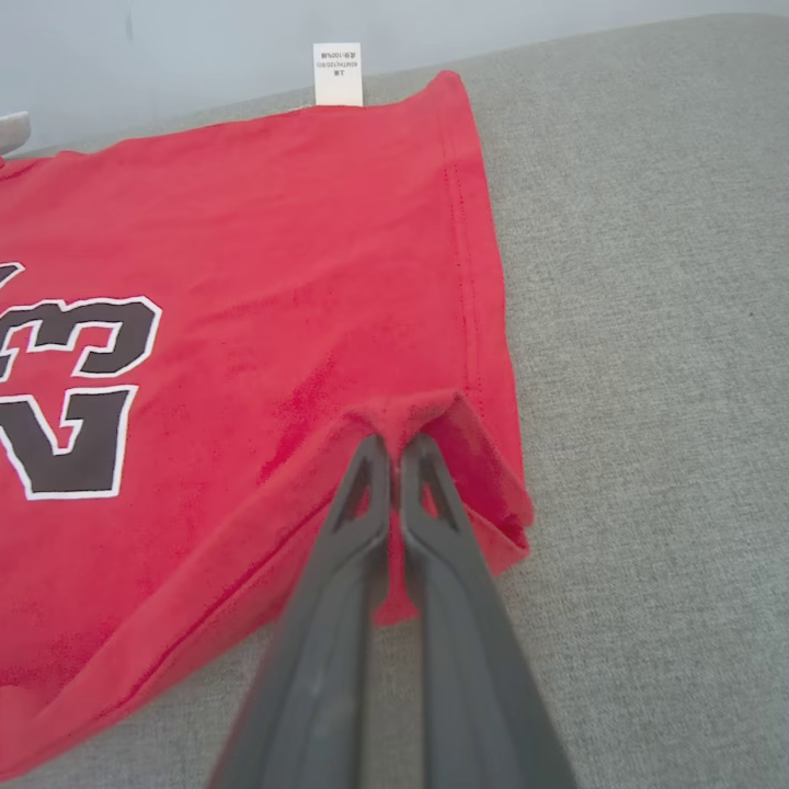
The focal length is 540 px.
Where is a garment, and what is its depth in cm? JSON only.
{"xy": [70, 354], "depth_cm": 21.5}
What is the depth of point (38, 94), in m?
0.427
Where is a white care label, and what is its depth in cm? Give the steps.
Position in the image: (333, 56)
Endpoints: (336, 43), (339, 104)
Apparent span = sqrt((339 - 336)**2 + (104 - 43)**2) = 61 px
True span ~ 3.0 cm
Distance from the camera = focal length * true span / apparent span = 540 * 3.0 / 61 = 26.6 cm
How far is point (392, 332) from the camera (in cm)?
20.0
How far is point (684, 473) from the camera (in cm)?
17.4
